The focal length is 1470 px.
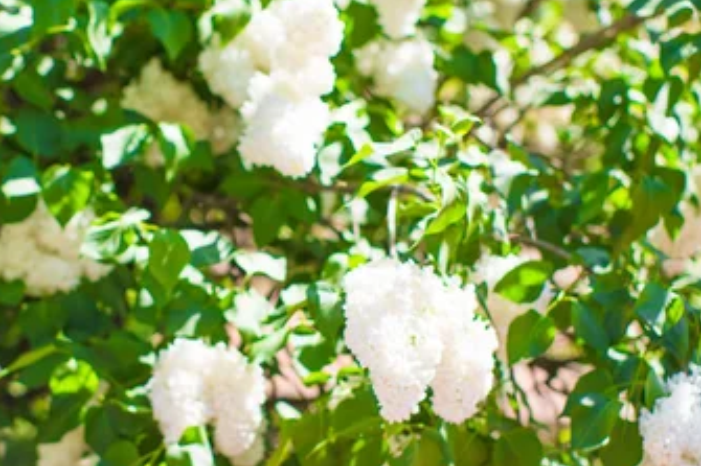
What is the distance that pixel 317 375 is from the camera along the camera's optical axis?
2294mm

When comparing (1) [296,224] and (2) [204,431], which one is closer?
(2) [204,431]

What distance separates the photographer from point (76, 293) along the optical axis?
250 cm

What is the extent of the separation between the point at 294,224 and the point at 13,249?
526 millimetres

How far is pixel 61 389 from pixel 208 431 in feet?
0.85

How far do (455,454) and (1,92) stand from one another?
44.1 inches

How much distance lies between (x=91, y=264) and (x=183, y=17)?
17.9 inches

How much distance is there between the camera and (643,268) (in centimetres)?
269

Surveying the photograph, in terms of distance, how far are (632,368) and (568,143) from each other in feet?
4.00

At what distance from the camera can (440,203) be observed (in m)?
2.21

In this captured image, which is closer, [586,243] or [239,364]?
[239,364]

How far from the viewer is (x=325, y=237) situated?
10.6 ft

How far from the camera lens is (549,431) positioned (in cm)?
263

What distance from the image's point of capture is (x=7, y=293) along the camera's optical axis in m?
2.43

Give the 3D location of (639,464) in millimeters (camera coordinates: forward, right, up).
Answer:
(2207, 426, -344)

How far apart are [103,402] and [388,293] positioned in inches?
22.3

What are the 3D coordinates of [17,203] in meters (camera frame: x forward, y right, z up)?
(2.40, -0.55, 0.05)

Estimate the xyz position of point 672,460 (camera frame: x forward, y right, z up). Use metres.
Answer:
(2.15, 0.46, -0.33)

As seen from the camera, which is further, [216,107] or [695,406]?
[216,107]

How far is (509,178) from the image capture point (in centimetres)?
255

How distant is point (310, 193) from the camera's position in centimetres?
266
